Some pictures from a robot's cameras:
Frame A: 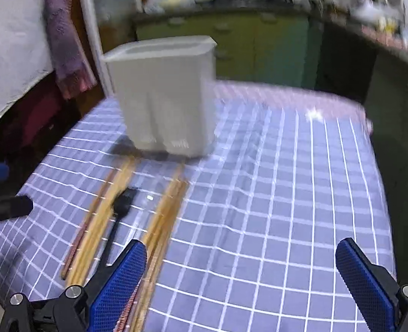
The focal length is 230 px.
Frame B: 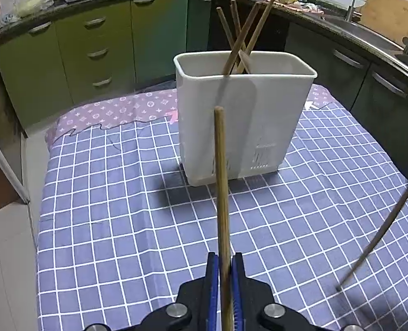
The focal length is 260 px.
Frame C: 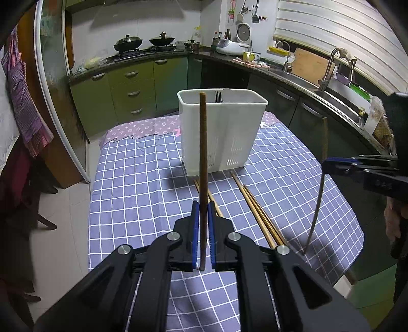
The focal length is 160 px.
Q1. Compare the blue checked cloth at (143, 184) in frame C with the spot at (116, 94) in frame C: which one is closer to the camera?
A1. blue checked cloth at (143, 184) in frame C

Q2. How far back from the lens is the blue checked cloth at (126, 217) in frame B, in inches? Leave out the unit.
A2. 11.8

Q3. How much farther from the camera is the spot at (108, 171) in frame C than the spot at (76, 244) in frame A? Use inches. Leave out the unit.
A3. 1.9

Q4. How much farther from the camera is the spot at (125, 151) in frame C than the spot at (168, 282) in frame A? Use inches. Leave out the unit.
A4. 5.3

